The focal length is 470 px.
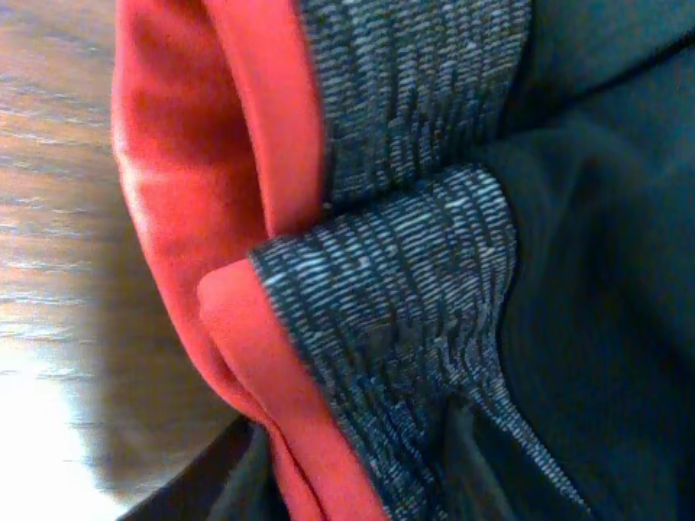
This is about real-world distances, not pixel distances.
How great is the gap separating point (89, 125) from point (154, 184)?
0.97 inches

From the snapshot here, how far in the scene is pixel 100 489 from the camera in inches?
3.91

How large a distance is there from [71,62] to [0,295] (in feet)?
0.159

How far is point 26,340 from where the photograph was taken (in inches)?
3.73

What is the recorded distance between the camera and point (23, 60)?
94mm

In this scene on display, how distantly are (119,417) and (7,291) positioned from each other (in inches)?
1.31

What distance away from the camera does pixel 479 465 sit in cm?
7.2

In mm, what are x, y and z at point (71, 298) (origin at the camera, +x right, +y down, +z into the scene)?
(-56, 8, 97)

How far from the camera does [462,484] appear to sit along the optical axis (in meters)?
0.076

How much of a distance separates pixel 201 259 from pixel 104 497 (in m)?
0.056

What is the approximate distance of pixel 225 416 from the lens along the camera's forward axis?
0.351 ft

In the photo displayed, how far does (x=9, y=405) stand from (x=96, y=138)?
5.6 centimetres

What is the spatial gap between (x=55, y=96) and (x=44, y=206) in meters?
0.022

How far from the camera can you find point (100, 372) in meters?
0.099

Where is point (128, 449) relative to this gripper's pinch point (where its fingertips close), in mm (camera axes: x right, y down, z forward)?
(-50, 6, 6)

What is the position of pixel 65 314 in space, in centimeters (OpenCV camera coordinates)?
(-5.7, 1.1, 9.7)

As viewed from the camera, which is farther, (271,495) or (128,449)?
(128,449)

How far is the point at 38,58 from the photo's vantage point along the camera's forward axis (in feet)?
0.310

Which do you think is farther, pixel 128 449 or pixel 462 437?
pixel 128 449

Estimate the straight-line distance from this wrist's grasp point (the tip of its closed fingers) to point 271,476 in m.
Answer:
0.022

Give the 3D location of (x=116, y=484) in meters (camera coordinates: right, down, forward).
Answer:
(-0.048, 0.047, 0.100)

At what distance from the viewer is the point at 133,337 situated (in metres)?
0.101
